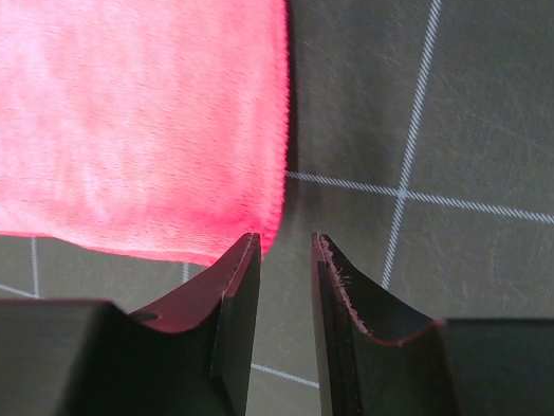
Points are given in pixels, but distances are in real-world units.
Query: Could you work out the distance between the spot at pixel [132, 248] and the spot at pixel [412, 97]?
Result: 0.150 meters
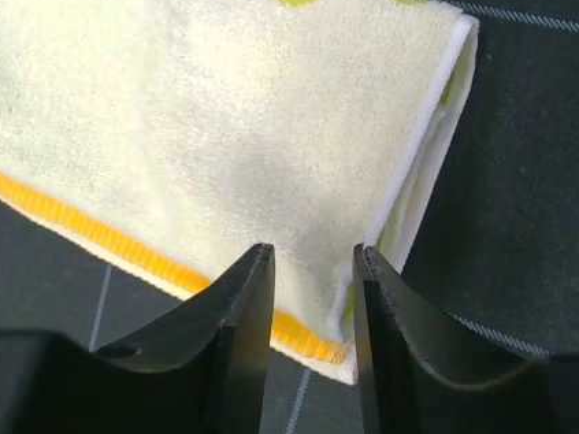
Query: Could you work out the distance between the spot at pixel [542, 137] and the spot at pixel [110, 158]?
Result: 0.166 meters
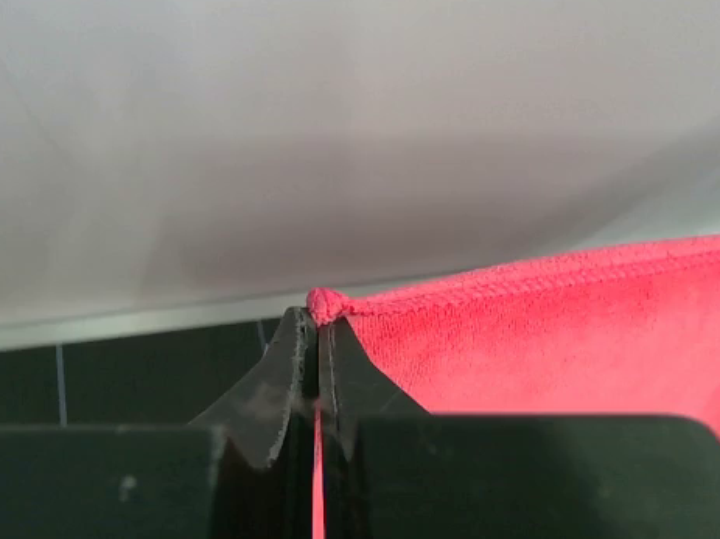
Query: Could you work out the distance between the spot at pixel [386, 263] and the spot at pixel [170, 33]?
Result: 0.219 meters
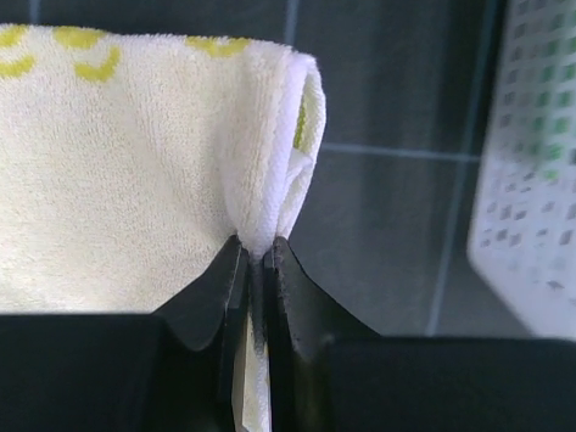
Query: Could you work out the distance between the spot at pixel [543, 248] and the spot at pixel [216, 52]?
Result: 0.157 meters
